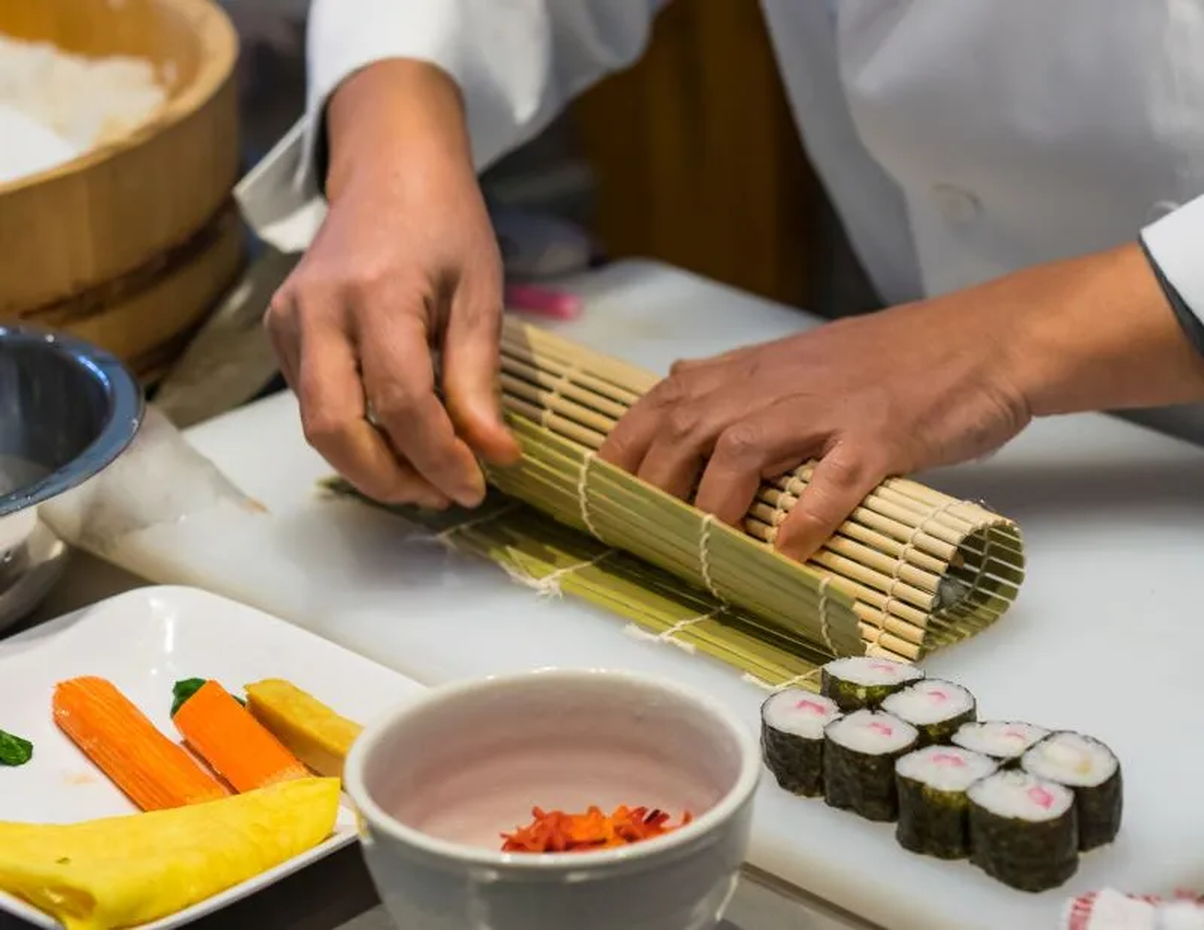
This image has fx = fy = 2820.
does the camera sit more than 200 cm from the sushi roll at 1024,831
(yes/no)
No

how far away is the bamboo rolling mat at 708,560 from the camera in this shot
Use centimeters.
Approximately 103.2 cm.

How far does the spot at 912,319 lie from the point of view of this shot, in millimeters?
It's about 1081 mm away.

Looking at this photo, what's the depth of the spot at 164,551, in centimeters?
Close to 110.7 cm.

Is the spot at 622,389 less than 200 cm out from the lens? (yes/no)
Yes

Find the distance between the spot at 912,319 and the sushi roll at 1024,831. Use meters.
About 0.272 m apart.

